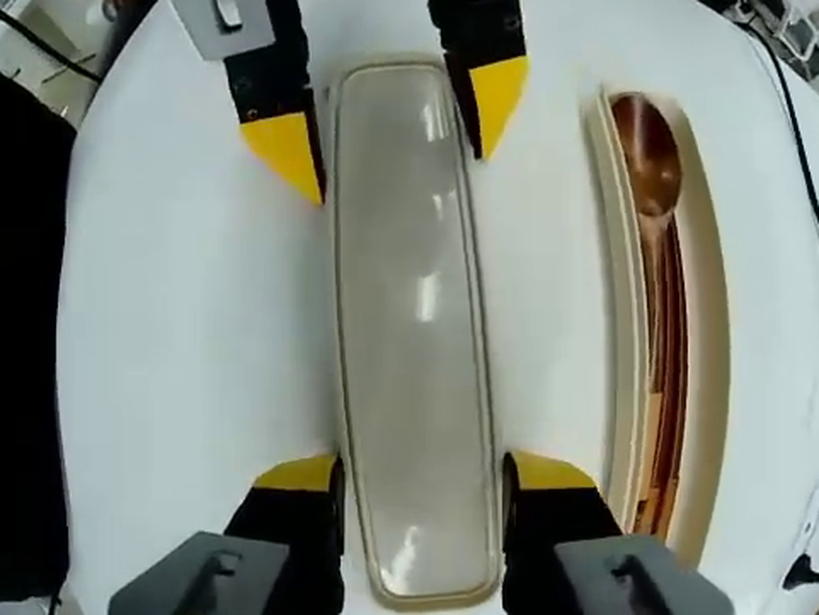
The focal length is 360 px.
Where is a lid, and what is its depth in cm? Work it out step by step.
Location: (404, 326)
Endpoints: (339, 340), (486, 328)
Size in pixels = sqrt((486 - 339)^2 + (340 - 328)^2) = 147 px
Physical size ≈ 5.0 cm
Distance = focal length * physical size / size in pixels = 360 * 5.0 / 147 = 12.2 cm
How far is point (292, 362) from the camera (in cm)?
12.6
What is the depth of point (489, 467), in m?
0.115
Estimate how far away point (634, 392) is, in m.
0.110
